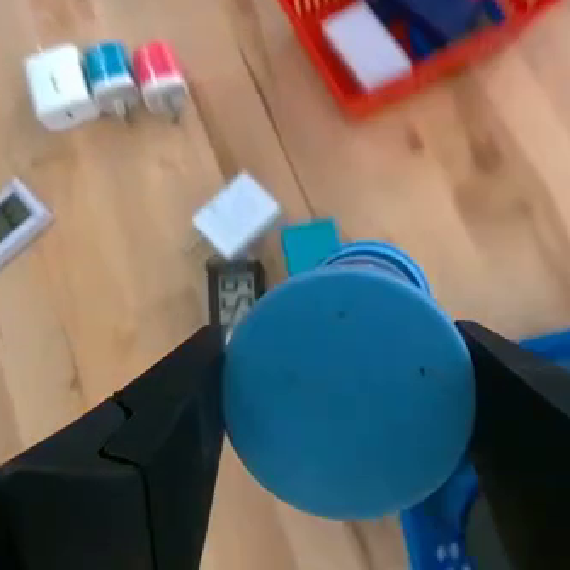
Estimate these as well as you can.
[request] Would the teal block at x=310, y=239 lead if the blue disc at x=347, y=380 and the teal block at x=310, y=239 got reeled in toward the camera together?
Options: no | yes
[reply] no
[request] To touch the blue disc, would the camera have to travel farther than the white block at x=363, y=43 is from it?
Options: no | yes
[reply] no
